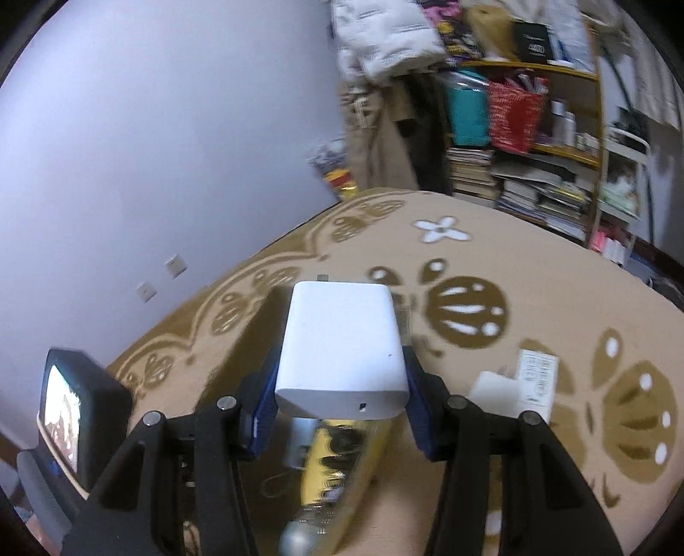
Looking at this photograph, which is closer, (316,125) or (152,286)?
(152,286)

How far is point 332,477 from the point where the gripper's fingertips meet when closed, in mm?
152

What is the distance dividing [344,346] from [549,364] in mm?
258

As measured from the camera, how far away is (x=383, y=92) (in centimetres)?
90.4

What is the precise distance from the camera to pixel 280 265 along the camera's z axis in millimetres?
513

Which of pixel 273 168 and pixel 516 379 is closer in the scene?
pixel 516 379

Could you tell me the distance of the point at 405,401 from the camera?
0.091 metres

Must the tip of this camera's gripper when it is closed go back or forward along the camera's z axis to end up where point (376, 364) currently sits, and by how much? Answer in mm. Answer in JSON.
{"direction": "back", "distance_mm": 35}

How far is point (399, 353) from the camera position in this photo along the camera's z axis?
0.324 ft

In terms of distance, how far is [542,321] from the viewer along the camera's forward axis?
25.5 cm

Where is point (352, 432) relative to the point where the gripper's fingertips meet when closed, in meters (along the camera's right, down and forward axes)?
(0.009, 0.090, 0.071)

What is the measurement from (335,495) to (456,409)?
183 mm

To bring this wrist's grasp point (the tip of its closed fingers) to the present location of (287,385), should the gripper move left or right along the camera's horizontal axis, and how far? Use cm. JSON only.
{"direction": "left", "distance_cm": 2.0}

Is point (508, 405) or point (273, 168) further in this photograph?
point (273, 168)

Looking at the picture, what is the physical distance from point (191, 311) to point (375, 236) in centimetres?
40.7

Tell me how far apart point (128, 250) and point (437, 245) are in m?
1.250

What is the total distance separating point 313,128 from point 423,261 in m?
1.123

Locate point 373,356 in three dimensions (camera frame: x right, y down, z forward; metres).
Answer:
(0.013, 0.027, 0.097)

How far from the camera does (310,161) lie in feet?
3.917

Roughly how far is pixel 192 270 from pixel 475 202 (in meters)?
1.371

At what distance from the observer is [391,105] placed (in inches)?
37.08

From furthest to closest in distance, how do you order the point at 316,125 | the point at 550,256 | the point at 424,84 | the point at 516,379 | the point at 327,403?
the point at 316,125 > the point at 424,84 > the point at 550,256 > the point at 516,379 > the point at 327,403

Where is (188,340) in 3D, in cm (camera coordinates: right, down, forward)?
(-28.1, 10.4, 42.5)

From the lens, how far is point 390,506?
0.594 feet

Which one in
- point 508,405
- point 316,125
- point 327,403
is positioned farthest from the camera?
point 316,125

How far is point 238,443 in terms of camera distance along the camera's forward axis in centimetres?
6.1

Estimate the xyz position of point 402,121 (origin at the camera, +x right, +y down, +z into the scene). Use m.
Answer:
(0.281, -0.740, 1.016)
